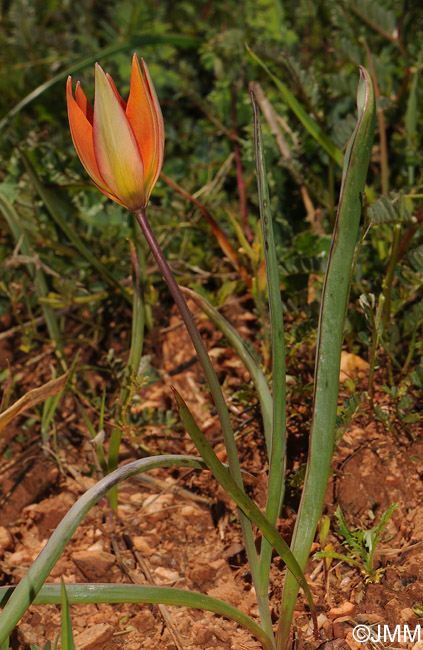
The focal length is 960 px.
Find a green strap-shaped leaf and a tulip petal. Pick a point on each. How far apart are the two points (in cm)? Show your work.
Green strap-shaped leaf: pixel (243, 501), depth: about 28.5 cm
Tulip petal: pixel (116, 146), depth: about 26.0 cm
Offset across the image: about 10.7 cm
Depth offset = 28.5 - 26.0 = 2.5 cm
Total distance = sqrt(offset across the image^2 + depth offset^2) = sqrt(10.7^2 + 2.5^2) = 11.0 cm
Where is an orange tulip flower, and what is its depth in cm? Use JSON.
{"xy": [120, 136], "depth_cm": 26.0}
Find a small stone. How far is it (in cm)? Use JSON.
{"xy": [94, 564], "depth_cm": 36.4}
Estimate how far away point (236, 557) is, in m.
0.36
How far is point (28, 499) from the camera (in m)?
0.40
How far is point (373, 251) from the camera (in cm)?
44.3
